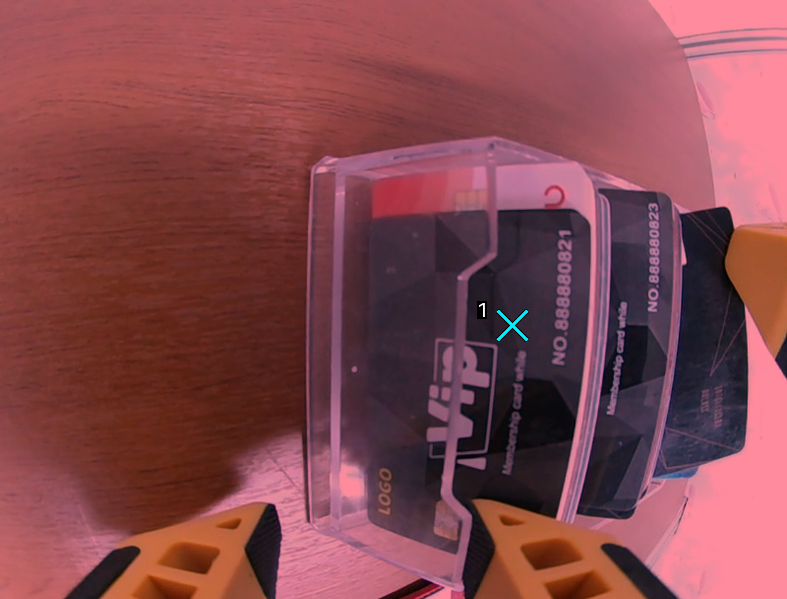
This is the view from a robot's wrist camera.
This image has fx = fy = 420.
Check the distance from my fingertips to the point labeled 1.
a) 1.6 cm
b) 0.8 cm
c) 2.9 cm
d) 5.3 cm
d) 5.3 cm
